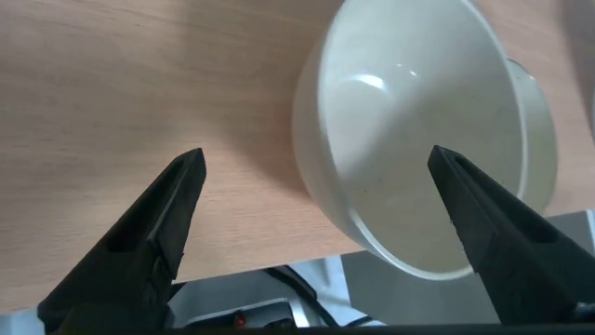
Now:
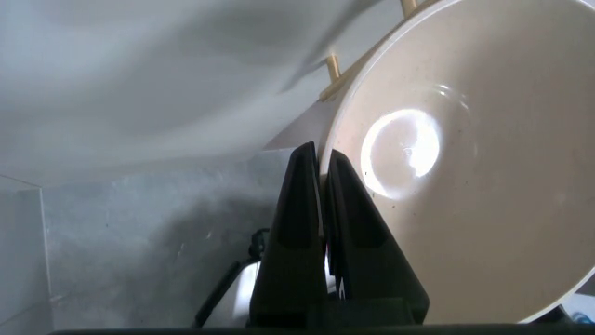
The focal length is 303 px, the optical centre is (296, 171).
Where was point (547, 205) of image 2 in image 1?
out of view
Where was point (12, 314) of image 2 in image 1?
out of view
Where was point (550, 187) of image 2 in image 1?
out of view
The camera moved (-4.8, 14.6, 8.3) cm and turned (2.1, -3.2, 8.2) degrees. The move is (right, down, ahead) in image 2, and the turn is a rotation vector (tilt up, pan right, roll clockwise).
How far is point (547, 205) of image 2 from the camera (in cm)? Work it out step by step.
In image 1: out of view, so can't triangulate
Estimated depth: about 14.9 cm
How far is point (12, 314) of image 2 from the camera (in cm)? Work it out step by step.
In image 1: out of view, so can't triangulate
Estimated depth: about 49.1 cm
